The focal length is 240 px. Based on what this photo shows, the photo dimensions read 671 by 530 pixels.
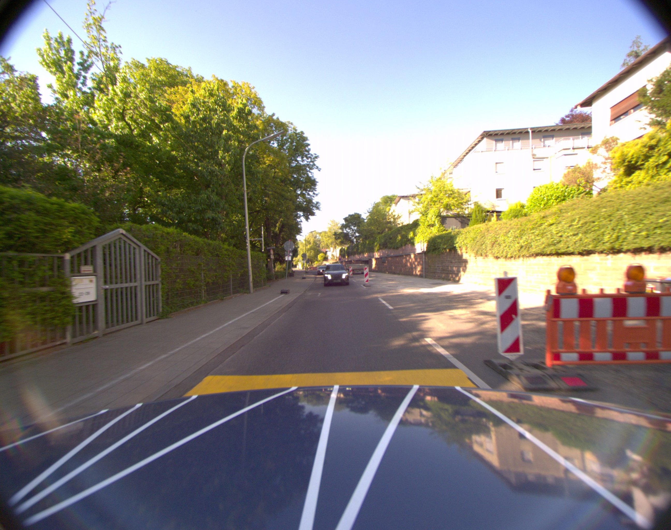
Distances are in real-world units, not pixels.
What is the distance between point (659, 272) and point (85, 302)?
13.1 meters

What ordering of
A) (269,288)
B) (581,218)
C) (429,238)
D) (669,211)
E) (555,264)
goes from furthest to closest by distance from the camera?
1. (429,238)
2. (269,288)
3. (555,264)
4. (581,218)
5. (669,211)

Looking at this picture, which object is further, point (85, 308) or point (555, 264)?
point (555, 264)

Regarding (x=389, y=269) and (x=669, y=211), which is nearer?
(x=669, y=211)

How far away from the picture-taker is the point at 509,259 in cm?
1065

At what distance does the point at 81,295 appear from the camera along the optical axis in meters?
4.67

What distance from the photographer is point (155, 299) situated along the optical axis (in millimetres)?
6508

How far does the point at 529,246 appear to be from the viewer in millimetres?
9425

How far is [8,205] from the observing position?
361 centimetres

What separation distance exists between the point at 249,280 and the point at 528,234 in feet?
43.3

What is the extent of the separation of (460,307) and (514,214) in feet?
49.5

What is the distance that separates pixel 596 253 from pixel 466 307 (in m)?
3.84

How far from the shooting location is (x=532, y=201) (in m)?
19.5

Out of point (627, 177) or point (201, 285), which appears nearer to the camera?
point (201, 285)

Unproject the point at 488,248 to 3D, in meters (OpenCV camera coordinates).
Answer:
(7.84, -0.98, 12.15)

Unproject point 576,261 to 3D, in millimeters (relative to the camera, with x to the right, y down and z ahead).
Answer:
(8011, -215, 7887)

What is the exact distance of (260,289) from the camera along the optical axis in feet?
51.1

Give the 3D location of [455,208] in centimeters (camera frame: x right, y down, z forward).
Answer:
(998, -495, 1980)

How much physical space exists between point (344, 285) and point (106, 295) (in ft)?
46.2

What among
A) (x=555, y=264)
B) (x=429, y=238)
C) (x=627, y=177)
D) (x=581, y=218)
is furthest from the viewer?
(x=429, y=238)

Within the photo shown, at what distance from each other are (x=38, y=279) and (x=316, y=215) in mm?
24899

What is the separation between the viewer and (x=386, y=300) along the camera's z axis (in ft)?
34.1

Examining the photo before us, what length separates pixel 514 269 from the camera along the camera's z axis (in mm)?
10660
